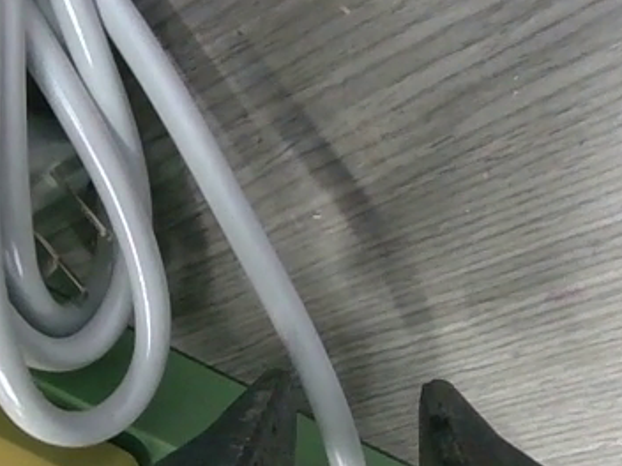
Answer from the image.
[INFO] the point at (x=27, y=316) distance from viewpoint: 15 centimeters
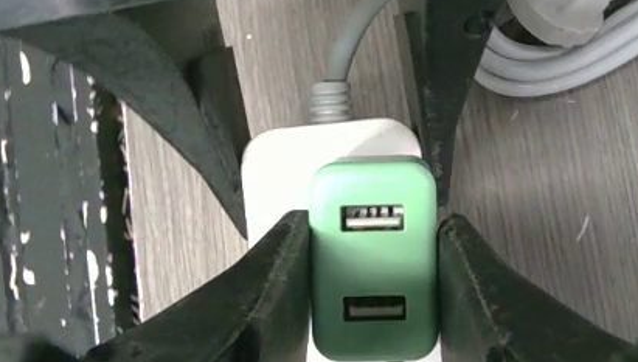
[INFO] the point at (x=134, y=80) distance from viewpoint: 14 centimeters
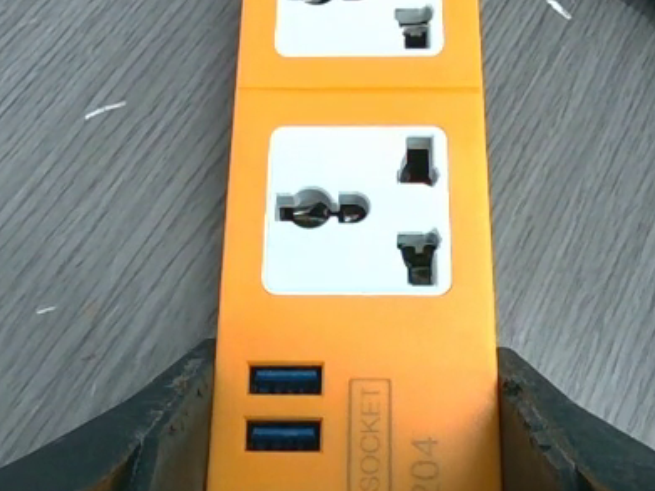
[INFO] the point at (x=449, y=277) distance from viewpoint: 13 centimeters
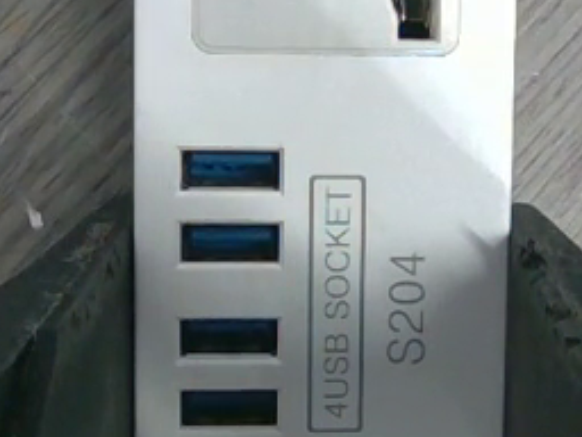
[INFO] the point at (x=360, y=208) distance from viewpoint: 13 centimeters
